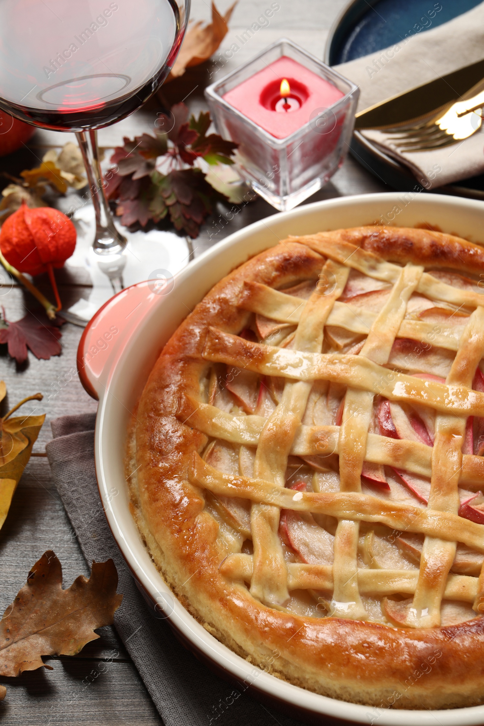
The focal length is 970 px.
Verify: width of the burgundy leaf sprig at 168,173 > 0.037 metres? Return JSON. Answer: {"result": true}
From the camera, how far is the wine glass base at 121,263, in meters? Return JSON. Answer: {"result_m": 0.556}
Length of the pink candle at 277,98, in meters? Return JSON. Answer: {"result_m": 0.063}
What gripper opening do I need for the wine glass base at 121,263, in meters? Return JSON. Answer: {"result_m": 0.071}
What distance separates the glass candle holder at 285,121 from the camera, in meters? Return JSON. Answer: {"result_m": 0.537}
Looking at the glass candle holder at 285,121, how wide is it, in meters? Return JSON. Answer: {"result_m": 0.078}
